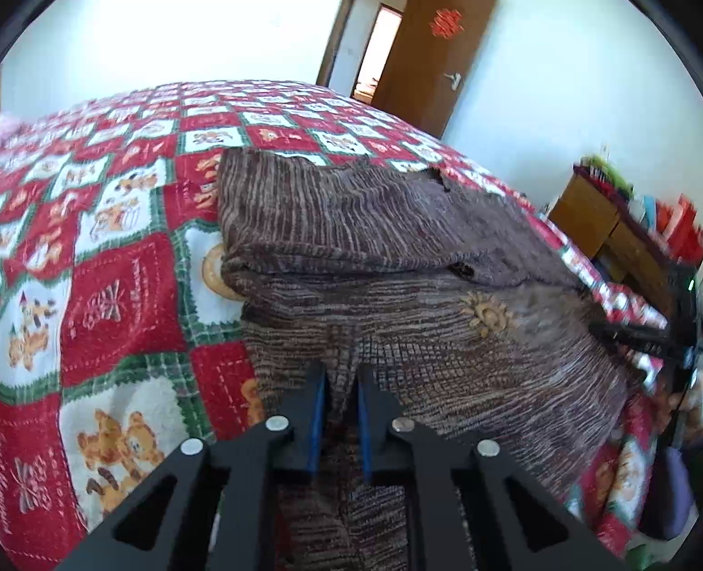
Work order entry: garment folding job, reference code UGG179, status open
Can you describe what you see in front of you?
A brown striped knitted garment is spread on a bed with a red, white and green patchwork cover printed with teddy bears. My dark gripper is at the bottom of the view, and another dark gripper reaches in from the right. Behind the bed are pale walls, an open door and a wooden piece of furniture with colourful items on top.
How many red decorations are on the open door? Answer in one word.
One
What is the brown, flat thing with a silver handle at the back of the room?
It is a door standing open.
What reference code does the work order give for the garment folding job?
UGG179
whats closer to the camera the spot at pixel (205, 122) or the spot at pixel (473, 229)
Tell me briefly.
I'd say the spot at pixel (473, 229).
